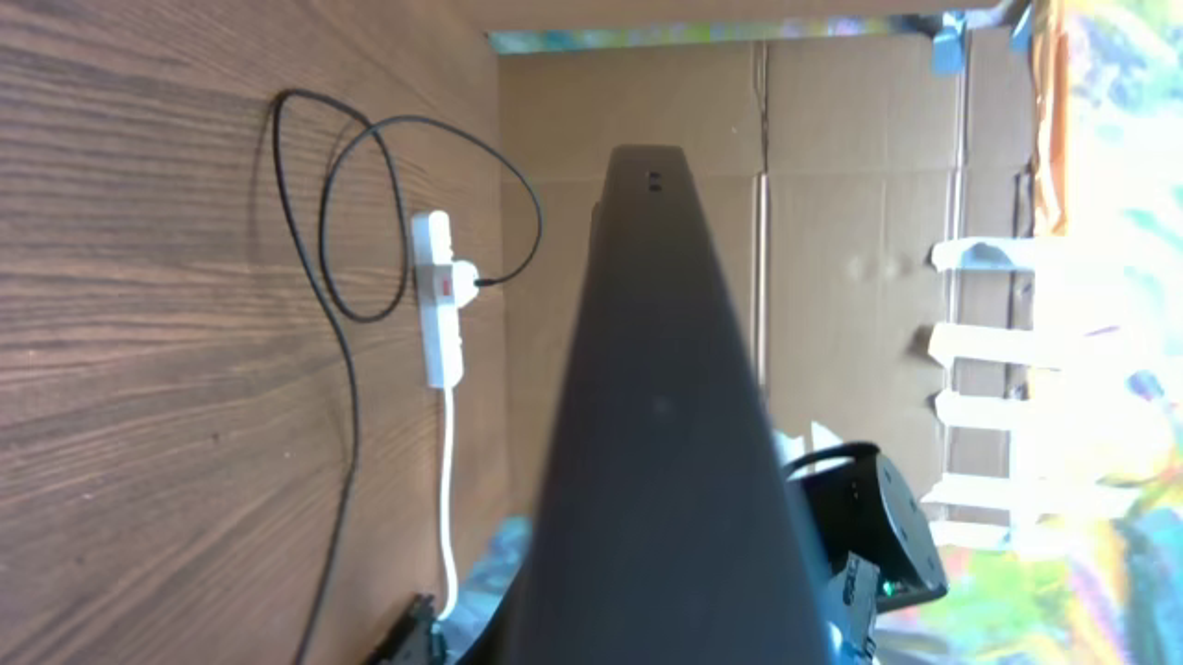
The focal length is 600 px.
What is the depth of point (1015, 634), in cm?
103.1
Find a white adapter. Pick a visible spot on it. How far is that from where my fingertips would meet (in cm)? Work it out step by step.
Where the fingertips would meet: at (586, 546), depth ≈ 9.5 cm
White adapter: at (446, 276), depth ≈ 67.4 cm
Ahead = object depth - fingertip depth = 67.4 - 9.5 = 57.9 cm
Right of the fingertips ≈ -16.3 cm
Down from the fingertips ≈ -9.9 cm
Straight-line distance = √(ahead² + right² + down²) = √(57.9² + (-16.3)² + (-9.9)²) = 61.0 cm
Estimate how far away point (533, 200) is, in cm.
102.5
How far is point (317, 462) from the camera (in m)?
0.488
